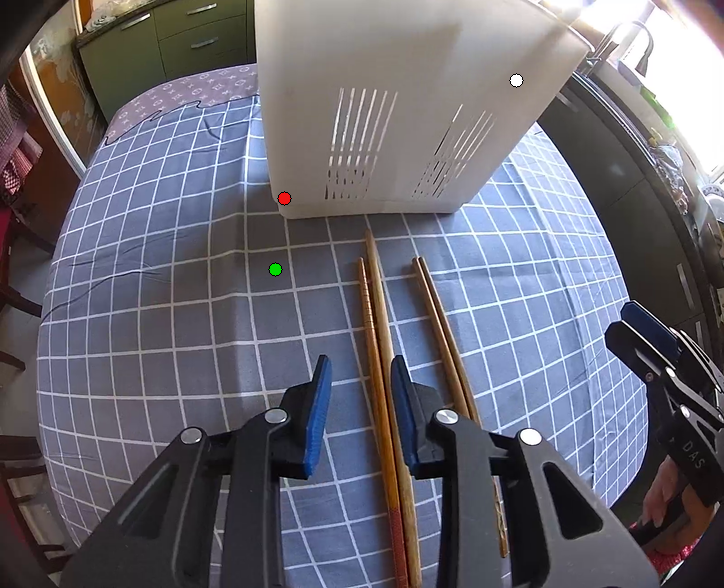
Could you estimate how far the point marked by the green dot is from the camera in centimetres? 15.8 cm.
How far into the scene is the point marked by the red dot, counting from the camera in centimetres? 14.8 cm.
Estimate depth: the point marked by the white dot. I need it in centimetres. 7.9 cm.
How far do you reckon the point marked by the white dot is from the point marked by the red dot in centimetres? 13.6 cm.
